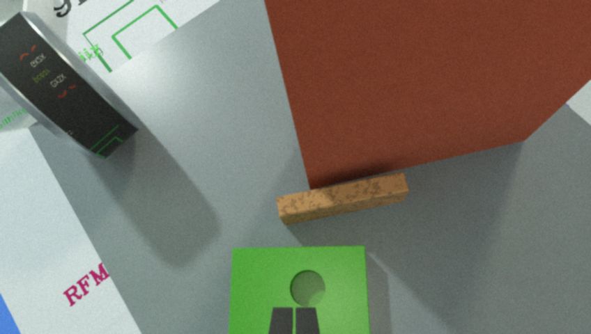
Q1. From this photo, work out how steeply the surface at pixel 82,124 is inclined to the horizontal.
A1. Around 69 deg.

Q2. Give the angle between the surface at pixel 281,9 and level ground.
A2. Around 90 deg.

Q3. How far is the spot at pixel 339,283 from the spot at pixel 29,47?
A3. Around 19.0 centimeters.

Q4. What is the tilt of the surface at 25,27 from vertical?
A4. Around 85 deg.

